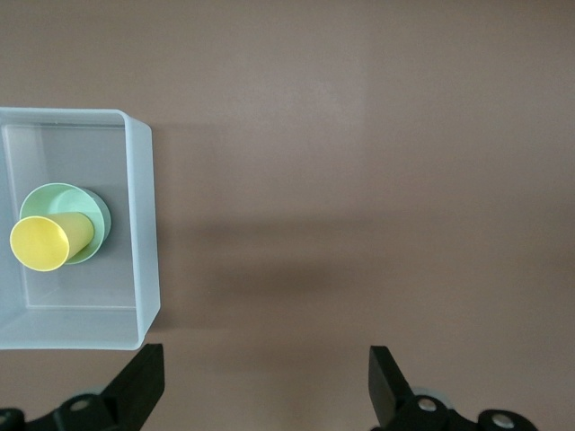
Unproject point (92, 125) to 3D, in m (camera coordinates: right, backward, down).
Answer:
(-0.296, -0.519, -0.142)

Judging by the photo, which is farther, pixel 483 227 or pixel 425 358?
pixel 425 358

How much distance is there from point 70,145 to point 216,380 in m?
0.453

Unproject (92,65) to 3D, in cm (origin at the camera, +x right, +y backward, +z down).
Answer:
(-28.7, -50.2, -22.5)

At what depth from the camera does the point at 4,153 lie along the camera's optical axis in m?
0.525

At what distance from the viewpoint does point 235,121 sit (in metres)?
0.521

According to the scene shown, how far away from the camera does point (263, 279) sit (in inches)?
22.43

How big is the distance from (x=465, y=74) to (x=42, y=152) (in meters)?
0.649

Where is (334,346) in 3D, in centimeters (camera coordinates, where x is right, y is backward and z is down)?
(7.6, -59.5, 21.7)

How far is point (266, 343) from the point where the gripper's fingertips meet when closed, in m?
0.454

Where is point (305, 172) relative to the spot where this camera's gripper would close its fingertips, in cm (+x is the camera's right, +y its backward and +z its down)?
(3.3, -37.3, -13.4)

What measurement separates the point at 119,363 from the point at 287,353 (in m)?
0.290

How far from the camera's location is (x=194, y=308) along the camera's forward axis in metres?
0.579

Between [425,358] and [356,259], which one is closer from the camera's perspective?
[356,259]

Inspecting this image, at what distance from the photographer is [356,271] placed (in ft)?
1.868

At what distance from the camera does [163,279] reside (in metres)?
0.569

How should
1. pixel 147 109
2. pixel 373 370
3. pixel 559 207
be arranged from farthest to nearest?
pixel 559 207, pixel 147 109, pixel 373 370

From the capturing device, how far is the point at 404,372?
23.90 inches

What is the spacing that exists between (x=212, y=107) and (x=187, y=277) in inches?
10.68

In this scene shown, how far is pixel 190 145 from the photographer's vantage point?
20.77 inches

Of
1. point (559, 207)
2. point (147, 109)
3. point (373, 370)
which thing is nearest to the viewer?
point (373, 370)

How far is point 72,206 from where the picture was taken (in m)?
0.542

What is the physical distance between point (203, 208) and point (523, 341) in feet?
1.939

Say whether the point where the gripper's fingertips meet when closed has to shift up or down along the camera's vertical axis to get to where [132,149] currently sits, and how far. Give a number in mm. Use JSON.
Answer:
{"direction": "up", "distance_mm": 151}

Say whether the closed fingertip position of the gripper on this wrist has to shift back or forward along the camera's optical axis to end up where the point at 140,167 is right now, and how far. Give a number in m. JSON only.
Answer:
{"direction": "forward", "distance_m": 0.311}

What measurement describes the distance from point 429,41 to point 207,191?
0.398 m

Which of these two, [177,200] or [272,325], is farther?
[272,325]
